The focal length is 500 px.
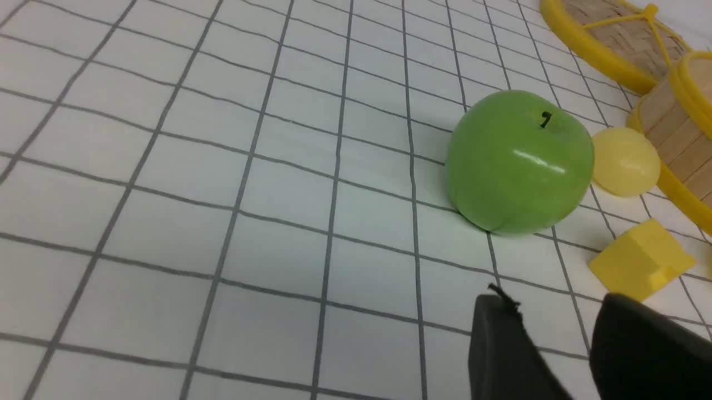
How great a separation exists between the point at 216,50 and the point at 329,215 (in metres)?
0.137

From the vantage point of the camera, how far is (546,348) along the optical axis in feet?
0.810

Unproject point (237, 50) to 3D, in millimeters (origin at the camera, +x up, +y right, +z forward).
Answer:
(99, -77, 320)

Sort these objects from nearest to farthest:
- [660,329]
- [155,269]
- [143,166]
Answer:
[660,329]
[155,269]
[143,166]

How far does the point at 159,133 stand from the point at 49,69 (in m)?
0.066

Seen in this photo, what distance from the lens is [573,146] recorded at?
0.255 m

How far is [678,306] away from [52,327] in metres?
0.329

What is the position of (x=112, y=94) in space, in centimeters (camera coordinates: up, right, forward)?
(5.7, -12.5, 25.8)

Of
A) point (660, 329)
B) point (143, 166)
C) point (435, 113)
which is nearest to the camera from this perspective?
point (660, 329)

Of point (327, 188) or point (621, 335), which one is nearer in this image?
point (621, 335)

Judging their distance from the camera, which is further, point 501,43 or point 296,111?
point 501,43

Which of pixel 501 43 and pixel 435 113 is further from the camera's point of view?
pixel 501 43

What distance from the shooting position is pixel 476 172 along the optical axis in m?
0.256

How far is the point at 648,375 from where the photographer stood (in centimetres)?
9.4

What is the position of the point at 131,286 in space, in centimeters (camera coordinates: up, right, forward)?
(-3.1, -8.7, 19.5)

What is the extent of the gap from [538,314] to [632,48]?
0.386m

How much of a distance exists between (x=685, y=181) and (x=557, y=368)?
227 mm

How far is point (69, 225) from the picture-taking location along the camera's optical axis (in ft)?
0.666

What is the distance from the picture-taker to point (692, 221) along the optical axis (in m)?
0.379

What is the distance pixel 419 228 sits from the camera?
10.66 inches

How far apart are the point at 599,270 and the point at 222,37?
0.272 m

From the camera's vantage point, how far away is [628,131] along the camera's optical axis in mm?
367

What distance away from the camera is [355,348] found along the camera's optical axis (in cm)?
20.9
